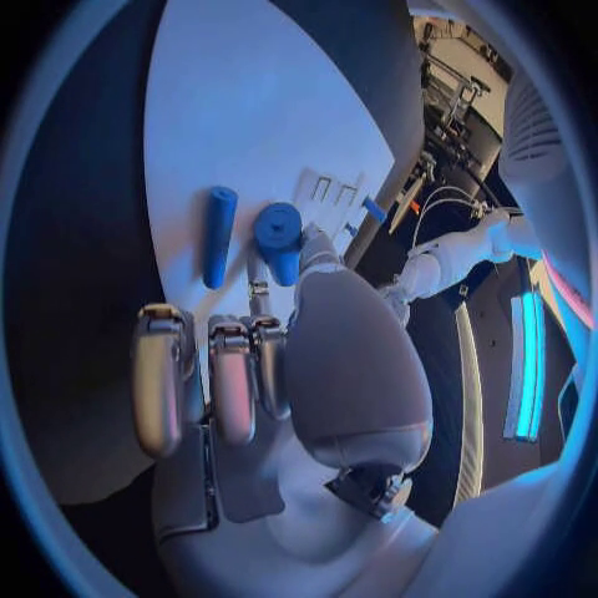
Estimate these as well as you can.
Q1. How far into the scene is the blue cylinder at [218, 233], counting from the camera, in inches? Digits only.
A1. 3.2

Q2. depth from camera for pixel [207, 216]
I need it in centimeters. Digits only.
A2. 8.3

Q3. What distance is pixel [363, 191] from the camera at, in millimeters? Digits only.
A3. 229

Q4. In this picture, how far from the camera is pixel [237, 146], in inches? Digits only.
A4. 2.7

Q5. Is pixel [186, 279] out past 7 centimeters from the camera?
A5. Yes.

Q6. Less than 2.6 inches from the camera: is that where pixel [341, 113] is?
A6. No.

